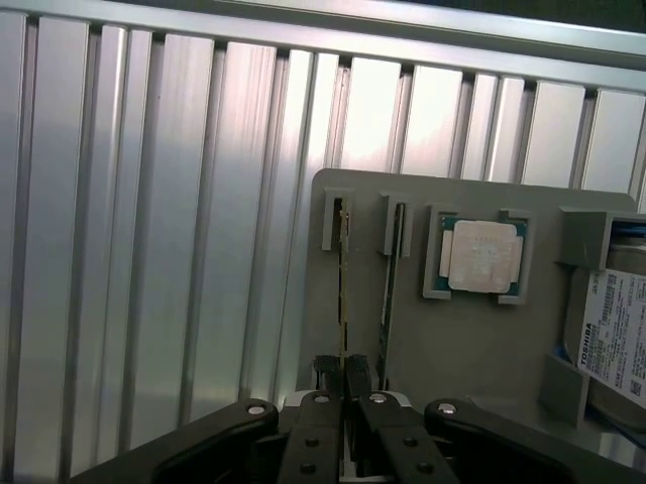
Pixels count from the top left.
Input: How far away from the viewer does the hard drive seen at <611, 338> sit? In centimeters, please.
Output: 21.0 cm
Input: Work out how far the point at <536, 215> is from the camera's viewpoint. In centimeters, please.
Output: 24.2 cm
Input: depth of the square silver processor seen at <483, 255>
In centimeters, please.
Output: 24.0 cm
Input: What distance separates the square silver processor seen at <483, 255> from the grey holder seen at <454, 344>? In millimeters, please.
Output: 61 mm
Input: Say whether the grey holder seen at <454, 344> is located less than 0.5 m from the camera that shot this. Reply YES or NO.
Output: YES
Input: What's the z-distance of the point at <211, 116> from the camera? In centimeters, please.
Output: 25.8 cm
